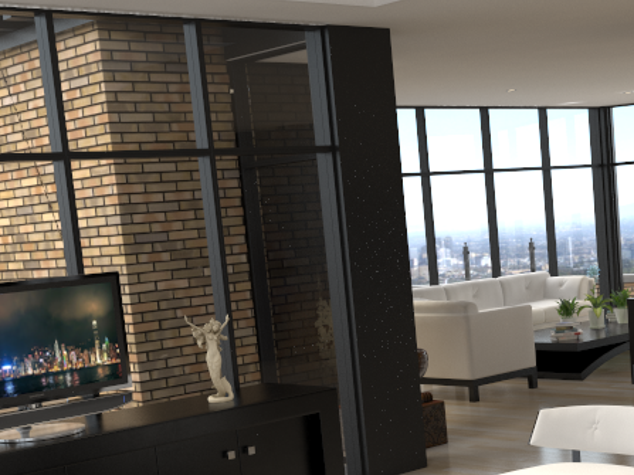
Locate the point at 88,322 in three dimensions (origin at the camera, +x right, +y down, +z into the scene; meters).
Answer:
(-1.07, 0.41, 6.07)

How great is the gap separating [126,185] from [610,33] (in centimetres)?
377

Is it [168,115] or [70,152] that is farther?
[168,115]

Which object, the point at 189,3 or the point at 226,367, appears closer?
the point at 189,3

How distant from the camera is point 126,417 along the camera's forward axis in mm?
6182

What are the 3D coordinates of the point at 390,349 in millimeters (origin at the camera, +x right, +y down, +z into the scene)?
(453, 690, 7741)

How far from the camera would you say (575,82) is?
12.1 meters

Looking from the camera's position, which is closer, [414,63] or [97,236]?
[97,236]

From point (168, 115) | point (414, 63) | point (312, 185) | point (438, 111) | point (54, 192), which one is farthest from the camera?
point (438, 111)

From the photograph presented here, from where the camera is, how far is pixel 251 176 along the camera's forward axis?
729 centimetres

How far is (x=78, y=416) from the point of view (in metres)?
6.00

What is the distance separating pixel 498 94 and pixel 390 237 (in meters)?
5.37

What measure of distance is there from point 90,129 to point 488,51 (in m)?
3.65

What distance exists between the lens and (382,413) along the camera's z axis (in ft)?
25.2

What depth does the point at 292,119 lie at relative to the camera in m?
7.49

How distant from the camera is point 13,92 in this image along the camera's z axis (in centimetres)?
645

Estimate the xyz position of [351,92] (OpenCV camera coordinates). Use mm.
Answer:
(212, -849, 7641)

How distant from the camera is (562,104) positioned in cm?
1459

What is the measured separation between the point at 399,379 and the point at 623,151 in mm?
8478

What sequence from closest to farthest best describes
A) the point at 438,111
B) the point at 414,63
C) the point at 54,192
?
1. the point at 54,192
2. the point at 414,63
3. the point at 438,111

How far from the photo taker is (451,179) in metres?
13.8

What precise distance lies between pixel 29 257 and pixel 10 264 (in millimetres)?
103

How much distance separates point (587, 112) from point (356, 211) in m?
8.38
